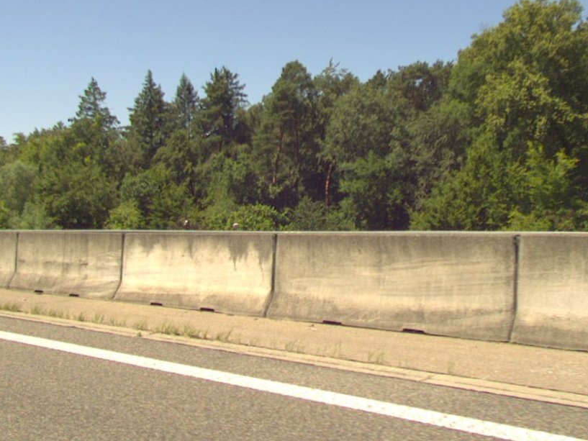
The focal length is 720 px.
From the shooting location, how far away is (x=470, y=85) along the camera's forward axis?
65.1 m

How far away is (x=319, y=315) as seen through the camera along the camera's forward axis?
9.46 meters

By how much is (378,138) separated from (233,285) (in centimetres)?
6720

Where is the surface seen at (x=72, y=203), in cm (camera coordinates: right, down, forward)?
(-1860, -140, 5942)

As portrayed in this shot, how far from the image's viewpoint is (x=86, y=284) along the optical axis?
42.2 ft

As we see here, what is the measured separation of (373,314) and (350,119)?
65646 mm

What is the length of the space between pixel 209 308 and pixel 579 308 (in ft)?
17.3

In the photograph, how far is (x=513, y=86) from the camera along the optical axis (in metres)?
58.6

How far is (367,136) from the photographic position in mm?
72026

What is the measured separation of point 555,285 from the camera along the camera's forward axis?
7709 millimetres

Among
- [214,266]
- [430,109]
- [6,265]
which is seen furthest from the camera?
[430,109]

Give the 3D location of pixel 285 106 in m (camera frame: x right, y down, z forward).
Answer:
(-0.90, -11.24, 73.14)

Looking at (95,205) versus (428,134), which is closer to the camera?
(95,205)

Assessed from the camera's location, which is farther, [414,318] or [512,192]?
[512,192]

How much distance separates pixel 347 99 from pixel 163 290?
6476 centimetres

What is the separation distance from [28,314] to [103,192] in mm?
51237

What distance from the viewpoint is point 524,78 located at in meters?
58.6

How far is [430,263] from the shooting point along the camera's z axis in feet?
28.4

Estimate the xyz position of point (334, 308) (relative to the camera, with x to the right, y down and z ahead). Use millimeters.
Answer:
(515, 1116, 9355)

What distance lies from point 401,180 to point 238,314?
221 feet

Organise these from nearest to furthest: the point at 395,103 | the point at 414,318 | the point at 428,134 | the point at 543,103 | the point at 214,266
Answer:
the point at 414,318 < the point at 214,266 < the point at 543,103 < the point at 428,134 < the point at 395,103

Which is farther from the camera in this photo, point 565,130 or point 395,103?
point 395,103

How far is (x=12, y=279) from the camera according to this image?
14482 millimetres
